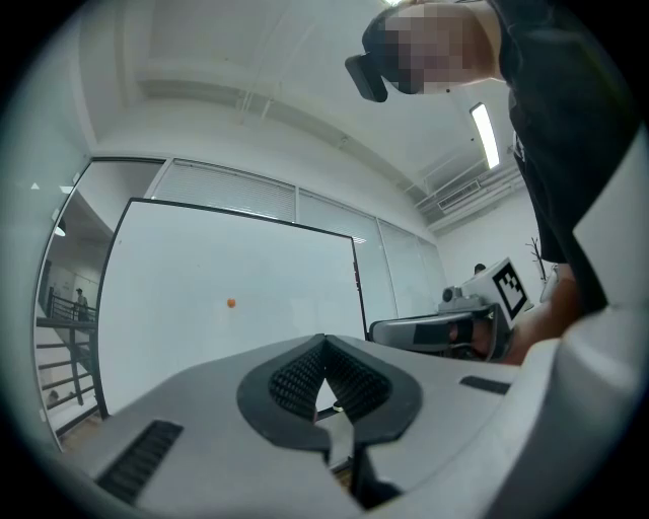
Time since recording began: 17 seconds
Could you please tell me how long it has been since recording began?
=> It has been 17 seconds since recording began.
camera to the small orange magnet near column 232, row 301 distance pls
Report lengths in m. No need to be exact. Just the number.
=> 0.51
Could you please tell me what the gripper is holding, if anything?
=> The gripper does not appear to be holding anything.
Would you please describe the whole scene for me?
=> This is a wide fisheye view of a bright room with white walls, with a dark-tipped gripper in the foreground. A large whiteboard with a small orange dot on it stands ahead, and stairs with a railing can be seen through the glass on the left. On the right, a person in dark clothing leans in near a device with a black and white square marker.
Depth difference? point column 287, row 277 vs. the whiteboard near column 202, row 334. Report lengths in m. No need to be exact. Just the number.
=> 0.24
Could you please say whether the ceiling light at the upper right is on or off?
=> The ceiling light at the upper right is on.
